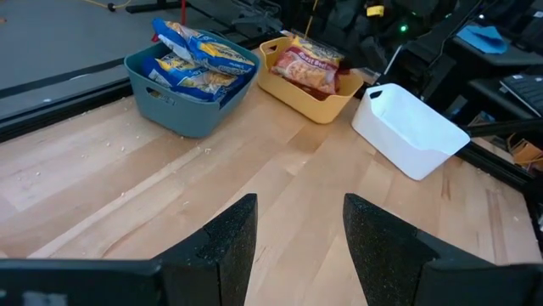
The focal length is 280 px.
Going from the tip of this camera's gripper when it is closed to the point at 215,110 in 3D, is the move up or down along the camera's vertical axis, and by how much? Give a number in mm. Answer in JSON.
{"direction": "up", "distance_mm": 83}

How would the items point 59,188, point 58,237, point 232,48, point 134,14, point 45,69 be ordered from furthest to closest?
1. point 134,14
2. point 45,69
3. point 232,48
4. point 59,188
5. point 58,237

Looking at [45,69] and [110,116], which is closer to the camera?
[110,116]

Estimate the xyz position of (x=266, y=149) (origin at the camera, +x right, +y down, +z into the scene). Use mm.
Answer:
(-12, -11, 463)

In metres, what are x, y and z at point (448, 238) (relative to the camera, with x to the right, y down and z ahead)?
(0.285, 0.135, 0.445)

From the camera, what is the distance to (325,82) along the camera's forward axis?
0.544 metres

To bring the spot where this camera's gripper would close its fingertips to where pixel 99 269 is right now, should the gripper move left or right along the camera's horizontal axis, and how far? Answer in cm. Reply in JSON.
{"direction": "left", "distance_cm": 3.3}

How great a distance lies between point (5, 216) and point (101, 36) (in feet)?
7.594

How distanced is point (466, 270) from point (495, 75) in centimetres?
119.0

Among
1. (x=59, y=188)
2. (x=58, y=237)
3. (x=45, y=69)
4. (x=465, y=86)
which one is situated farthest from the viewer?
(x=45, y=69)

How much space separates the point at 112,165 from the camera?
1.148 feet

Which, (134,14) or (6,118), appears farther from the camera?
(134,14)

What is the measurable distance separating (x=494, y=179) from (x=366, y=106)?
367 mm

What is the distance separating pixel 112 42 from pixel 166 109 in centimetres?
215.5

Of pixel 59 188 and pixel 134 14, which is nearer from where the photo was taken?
pixel 59 188

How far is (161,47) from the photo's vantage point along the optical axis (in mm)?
425

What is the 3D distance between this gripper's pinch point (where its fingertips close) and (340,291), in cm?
26.7

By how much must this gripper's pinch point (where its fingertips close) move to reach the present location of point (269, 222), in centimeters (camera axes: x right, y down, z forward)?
(-1.6, 6.8, 25.3)

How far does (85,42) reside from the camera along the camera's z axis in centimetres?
196.8

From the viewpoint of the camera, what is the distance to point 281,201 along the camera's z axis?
393mm

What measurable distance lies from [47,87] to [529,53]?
2.398m

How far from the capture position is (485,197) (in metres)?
0.566

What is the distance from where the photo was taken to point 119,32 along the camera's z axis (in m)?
2.209

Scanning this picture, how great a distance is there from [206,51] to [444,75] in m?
0.964

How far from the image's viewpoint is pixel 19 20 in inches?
75.37

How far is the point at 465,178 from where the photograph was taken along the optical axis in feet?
1.952

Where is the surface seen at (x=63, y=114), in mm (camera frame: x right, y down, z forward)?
(-290, -57, 374)
